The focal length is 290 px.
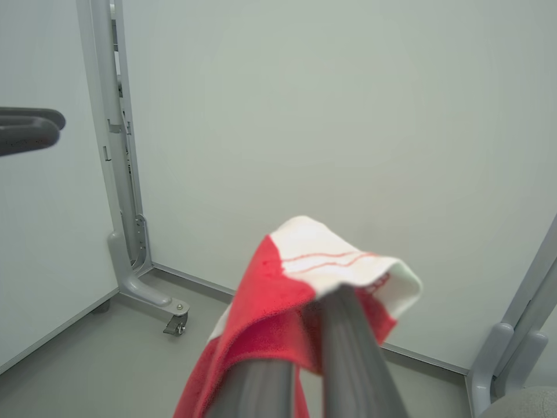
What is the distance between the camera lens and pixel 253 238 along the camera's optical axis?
743 mm

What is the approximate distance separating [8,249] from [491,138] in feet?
3.008

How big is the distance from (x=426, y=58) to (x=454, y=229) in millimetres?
321

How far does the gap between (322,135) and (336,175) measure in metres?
0.087

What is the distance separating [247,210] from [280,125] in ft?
0.746

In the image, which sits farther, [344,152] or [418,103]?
[344,152]

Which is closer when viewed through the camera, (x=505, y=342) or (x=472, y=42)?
(x=472, y=42)

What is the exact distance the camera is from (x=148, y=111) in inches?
29.56

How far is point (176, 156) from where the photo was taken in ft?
2.507

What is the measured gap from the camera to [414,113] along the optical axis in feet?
1.672

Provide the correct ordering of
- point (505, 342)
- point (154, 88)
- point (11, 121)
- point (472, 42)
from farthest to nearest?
point (154, 88) > point (505, 342) > point (472, 42) > point (11, 121)

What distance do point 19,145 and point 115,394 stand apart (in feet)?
2.260

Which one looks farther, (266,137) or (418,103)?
(266,137)

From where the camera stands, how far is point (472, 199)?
51.2cm

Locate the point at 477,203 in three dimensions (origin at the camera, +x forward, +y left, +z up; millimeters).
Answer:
(511, -382, 12)

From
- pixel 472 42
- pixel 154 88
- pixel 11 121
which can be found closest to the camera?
pixel 11 121

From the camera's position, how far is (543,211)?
46.9 centimetres

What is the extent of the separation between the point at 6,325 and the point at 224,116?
0.630 meters

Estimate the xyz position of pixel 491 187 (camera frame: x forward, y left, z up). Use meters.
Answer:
(0.494, -0.394, 0.041)

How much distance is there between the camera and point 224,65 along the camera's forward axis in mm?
624

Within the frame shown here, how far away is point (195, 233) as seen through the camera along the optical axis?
82.2 centimetres

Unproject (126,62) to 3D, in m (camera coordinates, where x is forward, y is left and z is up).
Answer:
(0.721, 0.367, 0.352)

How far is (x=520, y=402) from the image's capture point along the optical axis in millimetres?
325
